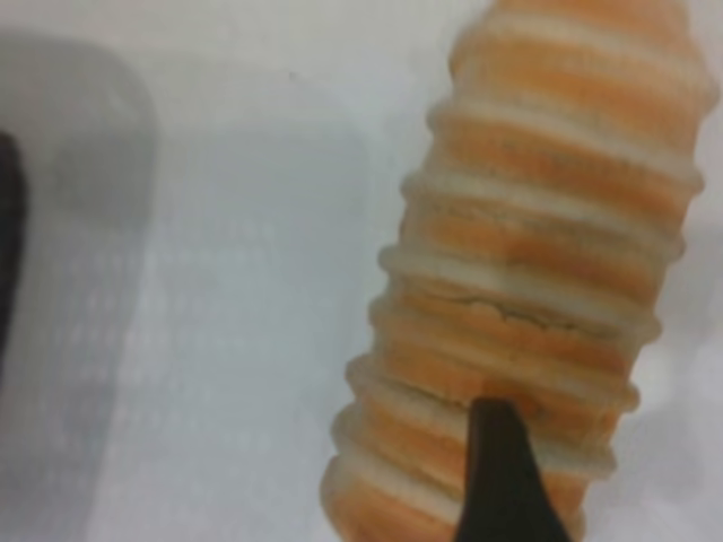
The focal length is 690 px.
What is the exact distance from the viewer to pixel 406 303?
0.496ft

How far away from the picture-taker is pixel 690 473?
0.18m

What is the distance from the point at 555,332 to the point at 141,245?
13.0 centimetres

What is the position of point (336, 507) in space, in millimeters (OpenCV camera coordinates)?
(-4, 51, 152)

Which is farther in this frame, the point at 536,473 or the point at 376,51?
the point at 376,51

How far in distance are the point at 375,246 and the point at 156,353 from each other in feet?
0.24

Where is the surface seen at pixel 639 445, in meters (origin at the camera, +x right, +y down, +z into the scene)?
(0.073, 0.044, 0.179)

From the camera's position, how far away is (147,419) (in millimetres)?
205

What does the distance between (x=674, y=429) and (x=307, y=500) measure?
99 millimetres

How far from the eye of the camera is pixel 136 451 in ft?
0.67

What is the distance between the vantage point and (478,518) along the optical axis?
0.09 m

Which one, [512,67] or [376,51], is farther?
[376,51]

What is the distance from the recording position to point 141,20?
0.22m

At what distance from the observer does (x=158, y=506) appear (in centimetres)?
20.1

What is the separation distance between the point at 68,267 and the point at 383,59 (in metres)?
0.12

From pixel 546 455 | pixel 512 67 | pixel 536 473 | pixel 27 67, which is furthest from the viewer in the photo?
pixel 27 67

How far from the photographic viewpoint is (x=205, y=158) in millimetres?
210

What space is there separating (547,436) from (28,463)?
15.8 cm

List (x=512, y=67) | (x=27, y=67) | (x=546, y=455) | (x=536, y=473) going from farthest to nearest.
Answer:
(x=27, y=67) > (x=512, y=67) > (x=546, y=455) > (x=536, y=473)

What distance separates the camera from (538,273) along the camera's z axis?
0.460ft

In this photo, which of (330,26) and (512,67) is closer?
(512,67)

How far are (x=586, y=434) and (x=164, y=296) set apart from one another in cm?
12.7

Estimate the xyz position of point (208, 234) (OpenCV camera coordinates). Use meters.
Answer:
(-0.044, -0.013, 0.207)
